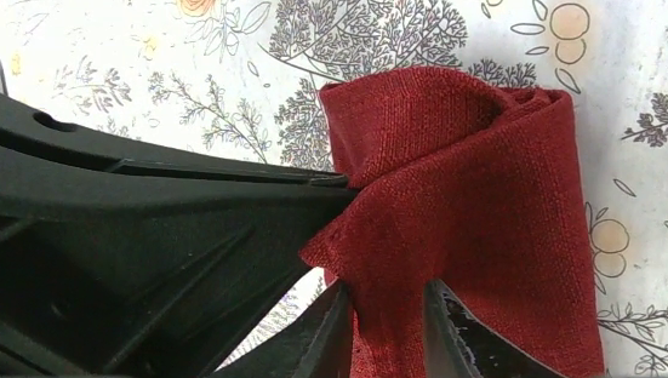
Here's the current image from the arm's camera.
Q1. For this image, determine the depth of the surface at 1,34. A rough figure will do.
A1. approximately 0.43m

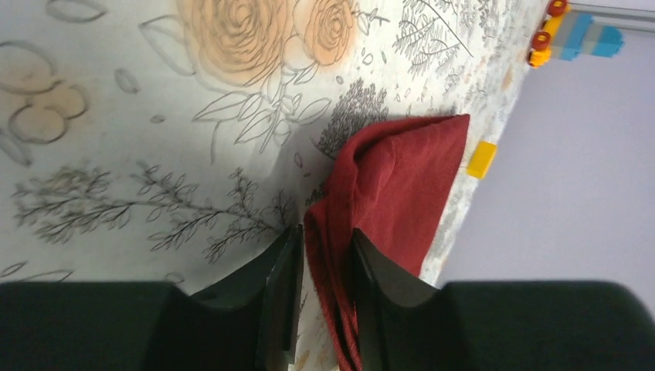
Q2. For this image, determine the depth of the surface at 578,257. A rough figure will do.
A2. approximately 0.69m

